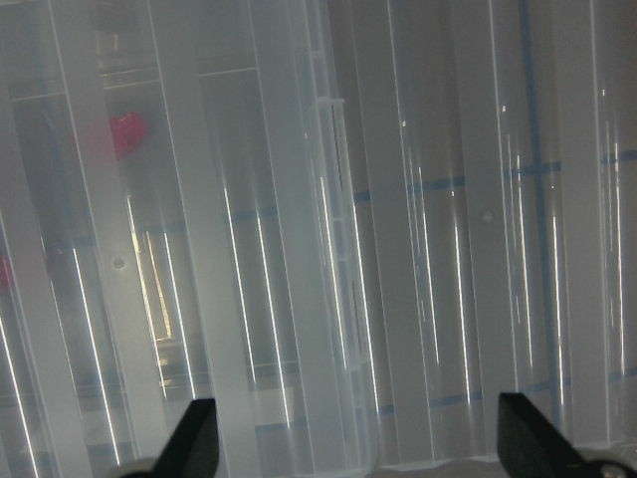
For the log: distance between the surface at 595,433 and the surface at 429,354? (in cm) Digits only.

21.7

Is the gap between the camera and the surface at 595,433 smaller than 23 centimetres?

No.

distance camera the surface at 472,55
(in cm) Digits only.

46.1

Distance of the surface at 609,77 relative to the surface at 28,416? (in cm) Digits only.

71.3

